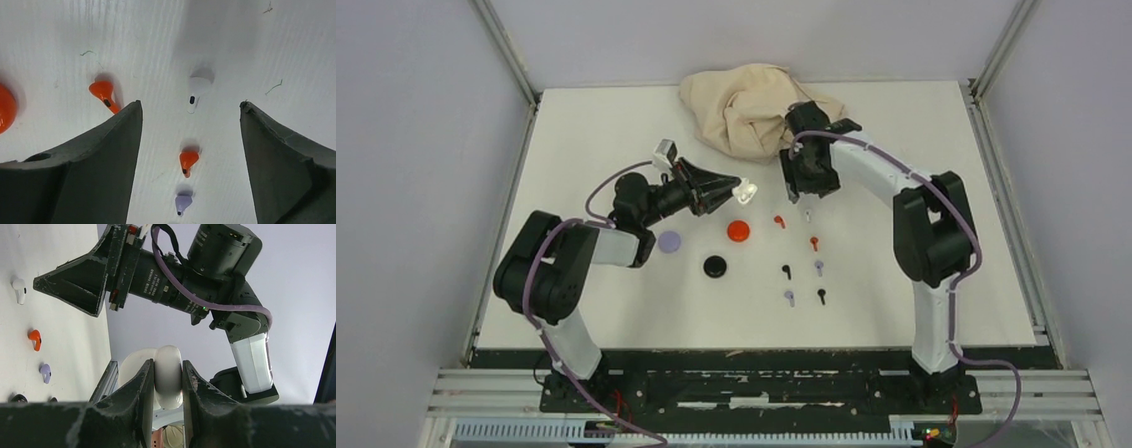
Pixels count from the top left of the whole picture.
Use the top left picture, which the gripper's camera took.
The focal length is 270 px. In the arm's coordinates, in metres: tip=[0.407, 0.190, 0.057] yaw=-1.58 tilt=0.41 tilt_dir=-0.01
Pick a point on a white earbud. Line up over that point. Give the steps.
White earbud: pixel (195, 88)
Spot straight below the gripper: (191, 71)
Gap right in the image: about 0.003 m
Gap up in the image: about -0.014 m
Image right, in the arm's axes = (cos(yaw), sin(yaw)) = (cos(-1.58), sin(-1.58)) = (-0.009, -1.000)
Image up, in the arm's axes = (-sin(yaw), cos(yaw)) = (1.000, -0.009)
Move = gap right * image right + gap up * image up = 0.003 * (-0.009, -1.000) + (-0.014) * (1.000, -0.009) = (-0.014, -0.003) m
Goal = tip + move = (0.407, 0.190) + (-0.014, -0.003) = (0.393, 0.187) m
Length of the move = sqrt((-0.014)^2 + (-0.003)^2) = 0.014 m
Already lined up (within 0.02 m)? 0.014 < 0.02, so yes
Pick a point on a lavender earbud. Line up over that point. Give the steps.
Lavender earbud: pixel (182, 203)
Spot straight below the gripper: (191, 71)
Gap right in the image: about -0.009 m
Gap up in the image: about -0.137 m
Image right, in the arm's axes = (cos(yaw), sin(yaw)) = (cos(-1.58), sin(-1.58)) = (-0.009, -1.000)
Image up, in the arm's axes = (-sin(yaw), cos(yaw)) = (1.000, -0.009)
Move = gap right * image right + gap up * image up = -0.009 * (-0.009, -1.000) + (-0.137) * (1.000, -0.009) = (-0.137, 0.010) m
Goal = tip + move = (0.407, 0.190) + (-0.137, 0.010) = (0.270, 0.200) m
Length of the move = sqrt((-0.137)^2 + 0.010^2) = 0.137 m
Already lined up (within 0.02 m)? 0.137 >= 0.02, so no
